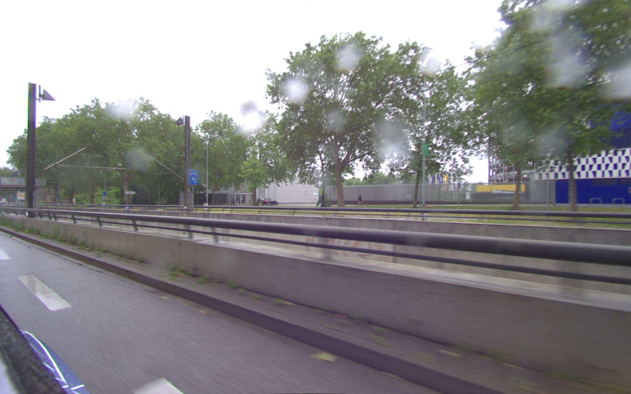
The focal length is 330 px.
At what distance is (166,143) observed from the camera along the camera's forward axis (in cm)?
6087

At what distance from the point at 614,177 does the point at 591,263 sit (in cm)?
3968

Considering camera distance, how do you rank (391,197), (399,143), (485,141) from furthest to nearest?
(391,197) > (399,143) > (485,141)

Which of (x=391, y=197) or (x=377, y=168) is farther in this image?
(x=391, y=197)

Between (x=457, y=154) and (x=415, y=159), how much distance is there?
5572 mm

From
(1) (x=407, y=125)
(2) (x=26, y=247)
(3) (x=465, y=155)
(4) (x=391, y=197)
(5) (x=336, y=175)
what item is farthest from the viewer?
(4) (x=391, y=197)

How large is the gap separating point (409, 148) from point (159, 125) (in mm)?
46638

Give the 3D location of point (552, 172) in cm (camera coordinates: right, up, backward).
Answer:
(2985, 276, -4044)

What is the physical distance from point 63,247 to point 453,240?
1179 centimetres

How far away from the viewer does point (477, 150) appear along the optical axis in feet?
110

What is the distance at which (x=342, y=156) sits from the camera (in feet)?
156

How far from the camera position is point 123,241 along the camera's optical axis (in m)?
7.74

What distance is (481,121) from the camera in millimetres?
32753

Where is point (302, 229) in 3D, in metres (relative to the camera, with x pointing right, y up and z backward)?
(-0.36, -1.47, -14.55)

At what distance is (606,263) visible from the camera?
8.13 meters

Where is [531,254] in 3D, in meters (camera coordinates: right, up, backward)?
(6.14, -1.60, -9.11)

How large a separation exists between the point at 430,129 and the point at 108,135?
51287 mm

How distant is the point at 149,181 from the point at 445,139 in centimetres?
5942

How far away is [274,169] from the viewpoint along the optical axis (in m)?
57.8

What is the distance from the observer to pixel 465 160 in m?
39.6

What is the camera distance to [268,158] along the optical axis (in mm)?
55487

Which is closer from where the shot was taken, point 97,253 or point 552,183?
point 97,253

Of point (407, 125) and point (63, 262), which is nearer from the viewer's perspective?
point (63, 262)
